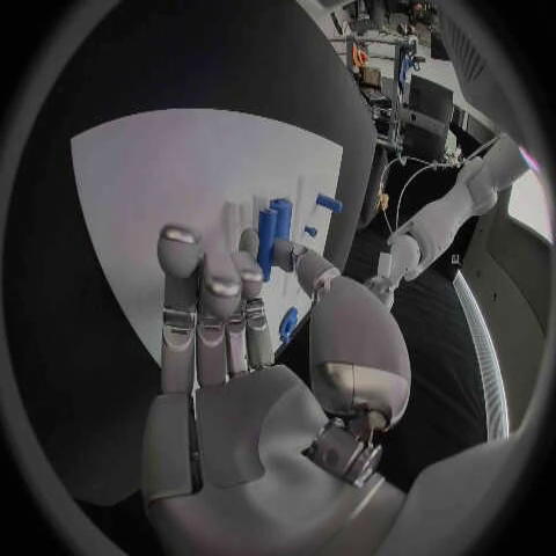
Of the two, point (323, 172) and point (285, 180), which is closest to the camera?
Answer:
point (285, 180)
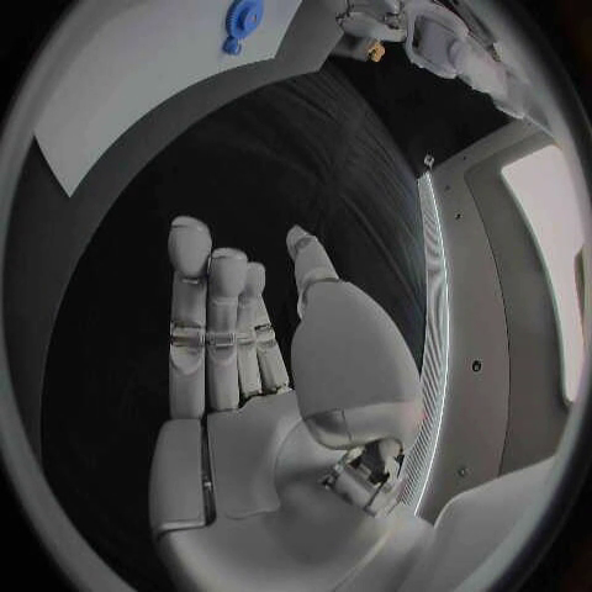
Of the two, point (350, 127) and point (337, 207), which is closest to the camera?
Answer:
point (337, 207)
